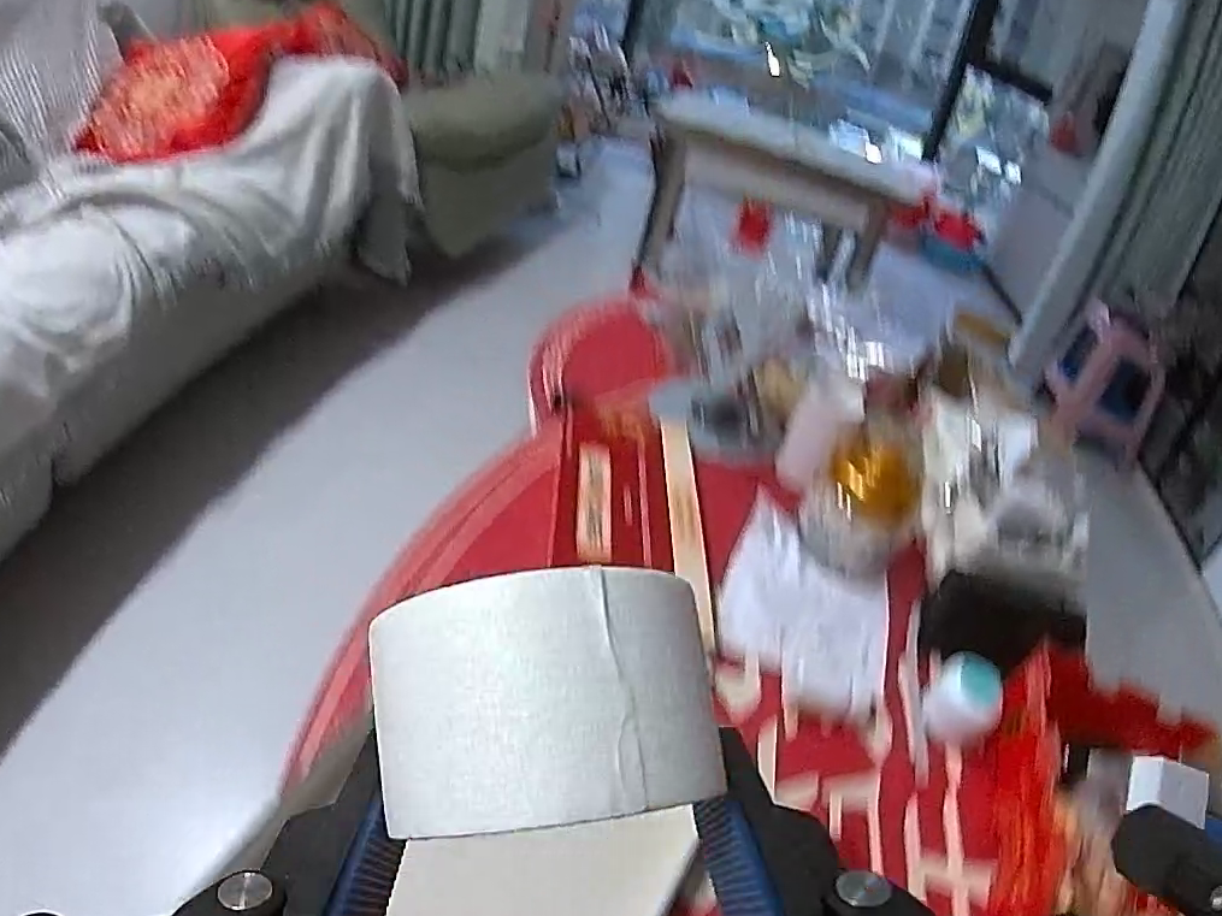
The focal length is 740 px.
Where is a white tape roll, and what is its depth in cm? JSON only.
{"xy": [532, 699], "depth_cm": 8.1}
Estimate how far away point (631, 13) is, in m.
3.09
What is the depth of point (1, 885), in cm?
64.2
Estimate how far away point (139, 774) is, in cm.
79.9
